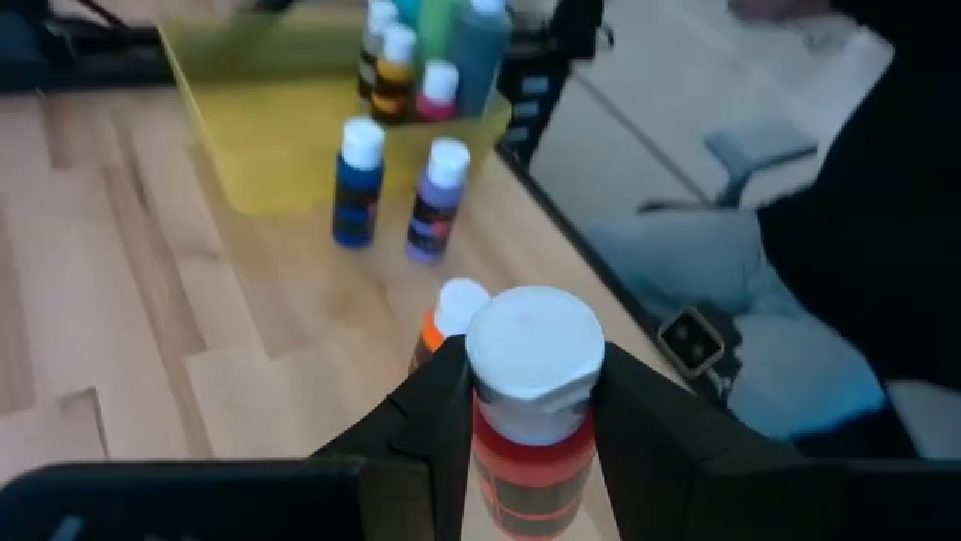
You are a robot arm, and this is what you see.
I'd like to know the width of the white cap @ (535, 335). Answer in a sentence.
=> For the white cap @ (535, 335), the width is 2.5 cm.
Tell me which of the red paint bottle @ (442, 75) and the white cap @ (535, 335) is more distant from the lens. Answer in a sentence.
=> Out of the red paint bottle @ (442, 75) and the white cap @ (535, 335), the one further from the camera is the red paint bottle.
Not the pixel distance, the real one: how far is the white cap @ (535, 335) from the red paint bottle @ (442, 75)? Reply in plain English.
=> Straight-line distance, the white cap @ (535, 335) to the red paint bottle @ (442, 75): 35.2 cm.
